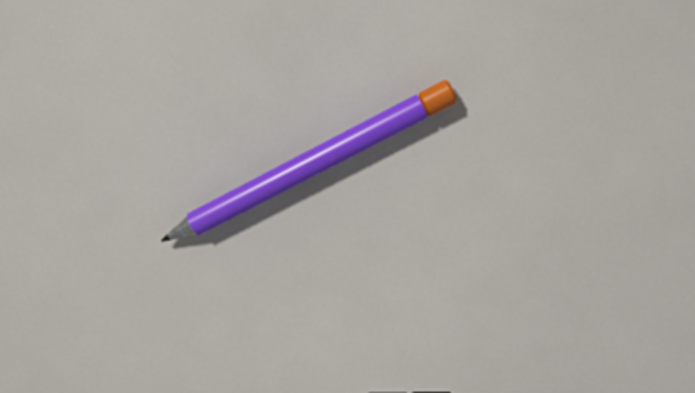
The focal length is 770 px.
(1) How far away from the viewer does the pen at pixel [315, 160] sit? I need it in centimeters. Return JSON.
Solution: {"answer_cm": 22.8}
(2) At what distance from the camera does the spot at [232, 303] appear? I need it in centimeters. Return JSON.
Solution: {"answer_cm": 24.6}
(3) Measure the pen at pixel [315, 160] to the spot at [22, 36], straight line. I need it in centimeters. Return JSON.
Solution: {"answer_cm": 9.3}
